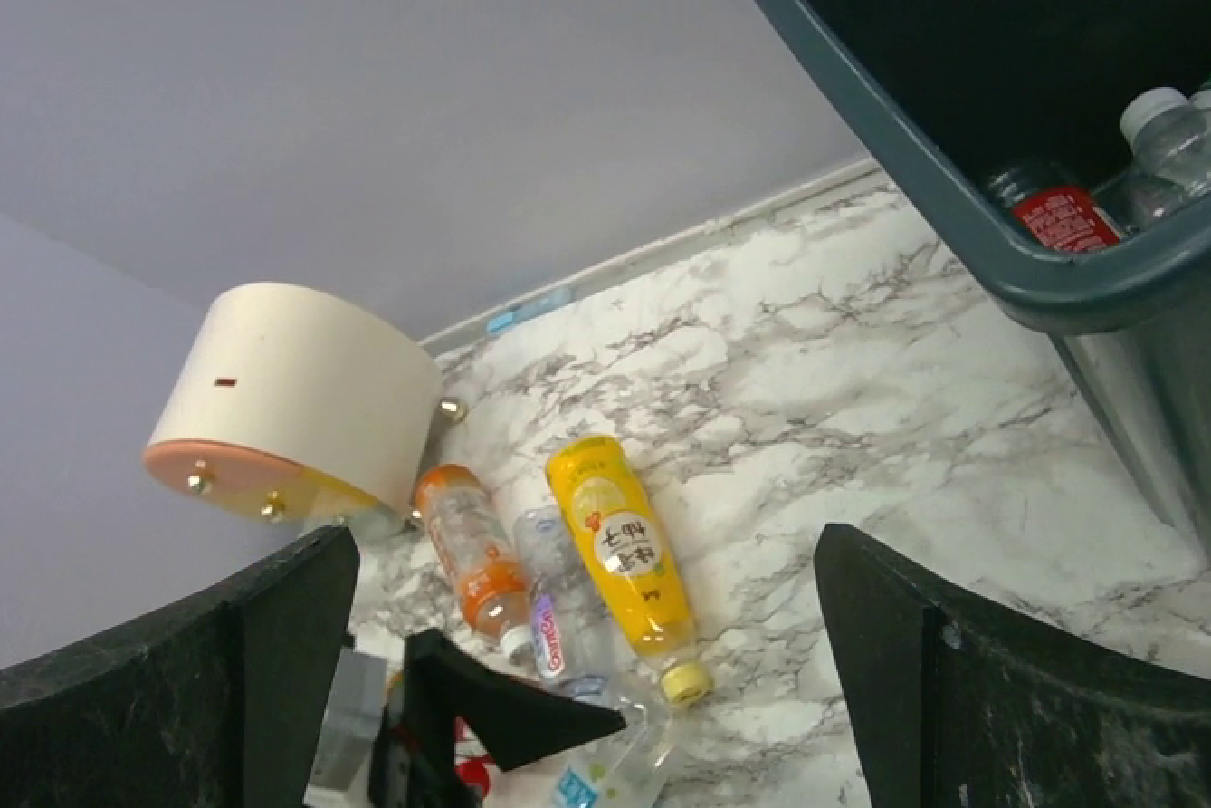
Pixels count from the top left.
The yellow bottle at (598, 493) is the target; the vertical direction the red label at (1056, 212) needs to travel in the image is down.
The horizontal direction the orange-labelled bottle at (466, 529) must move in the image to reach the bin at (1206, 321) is right.
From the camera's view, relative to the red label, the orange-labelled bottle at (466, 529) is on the left.
